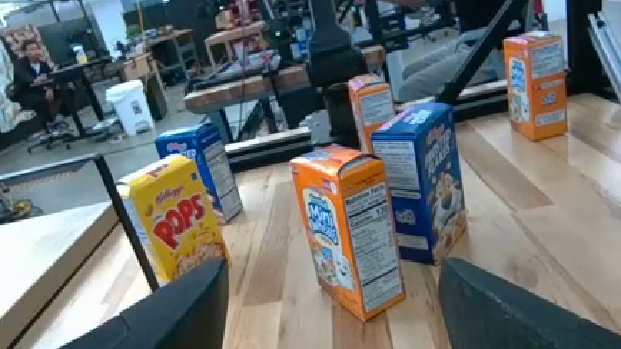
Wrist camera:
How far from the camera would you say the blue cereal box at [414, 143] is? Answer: 35.7 centimeters
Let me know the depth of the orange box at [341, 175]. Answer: 31.5 centimeters
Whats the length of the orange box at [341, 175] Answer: 13.4 centimeters
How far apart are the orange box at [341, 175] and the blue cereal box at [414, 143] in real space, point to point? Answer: 7.8 centimeters
